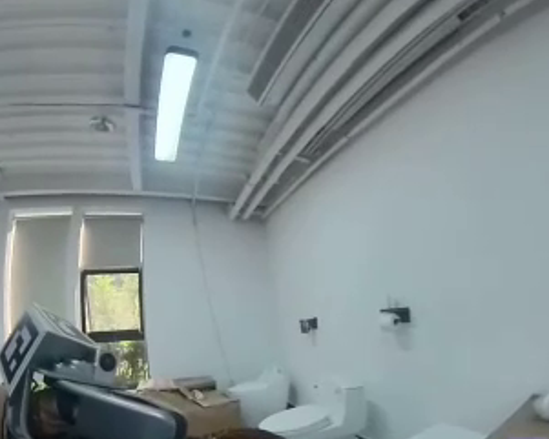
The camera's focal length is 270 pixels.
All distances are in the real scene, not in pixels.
Compute the norm of the vector from the point at (469, 146) to the point at (241, 183). A rough figure will do.
Answer:
2.6 m
quick q: the point at (469, 146) farther from cam than the point at (332, 337)? Write 1 for yes and 0 for no.
Answer:
0
Which is closer to where the photo was taken from, the point at (383, 412) or the point at (170, 321)?
Answer:
the point at (383, 412)
Estimate the real-world distance between the point at (341, 434) and the point at (383, 412). A rough figure will do.
Answer:
0.4 m
Compare the depth of the point at (241, 183) and the point at (323, 336); which is closer to the camera?
Answer:
the point at (323, 336)
What's the depth of the point at (341, 434) in this frame? A rough figure will do.
Answer:
1.3 m
Calculate the distance from the point at (170, 321) to the point at (323, 336). A rough figure will do.
Answer:
1.8 m
